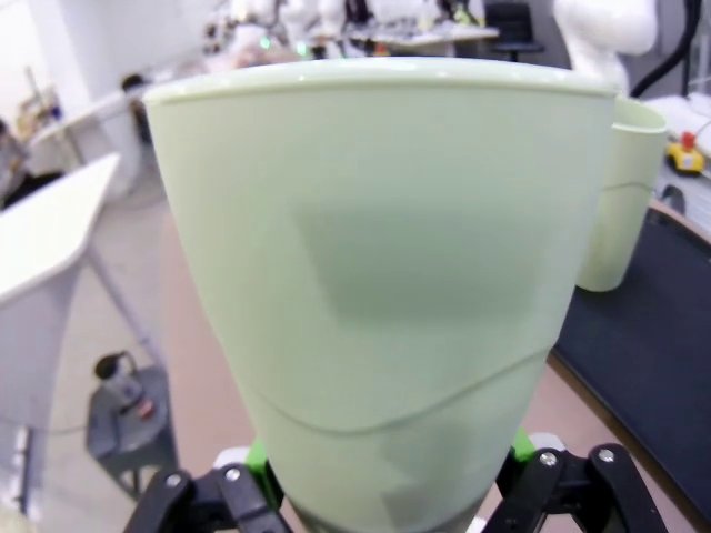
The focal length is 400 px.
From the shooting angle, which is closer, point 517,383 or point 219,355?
point 517,383

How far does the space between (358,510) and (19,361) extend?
8.273 feet

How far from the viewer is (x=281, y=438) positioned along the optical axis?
8.6 centimetres

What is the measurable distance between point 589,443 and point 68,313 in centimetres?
251.6

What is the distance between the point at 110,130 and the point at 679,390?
148.13 inches

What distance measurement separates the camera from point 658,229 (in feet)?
1.216

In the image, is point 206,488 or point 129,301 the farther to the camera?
point 129,301

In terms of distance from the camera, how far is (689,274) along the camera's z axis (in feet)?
1.027

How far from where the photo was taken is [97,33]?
9.188 feet

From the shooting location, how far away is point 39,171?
2.521 m

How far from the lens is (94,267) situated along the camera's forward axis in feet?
2.736

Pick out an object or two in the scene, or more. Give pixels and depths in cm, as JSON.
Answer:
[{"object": "held cup", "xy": [378, 278], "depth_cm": 6.0}]

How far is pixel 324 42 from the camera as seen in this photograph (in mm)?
1867

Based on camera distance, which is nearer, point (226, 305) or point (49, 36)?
point (226, 305)

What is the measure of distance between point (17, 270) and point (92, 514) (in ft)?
3.204

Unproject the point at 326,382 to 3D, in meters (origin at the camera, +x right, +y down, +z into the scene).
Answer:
(-0.005, 0.020, 0.071)

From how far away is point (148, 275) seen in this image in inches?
81.12

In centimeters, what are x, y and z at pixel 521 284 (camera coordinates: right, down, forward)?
(2.8, 0.2, 6.4)
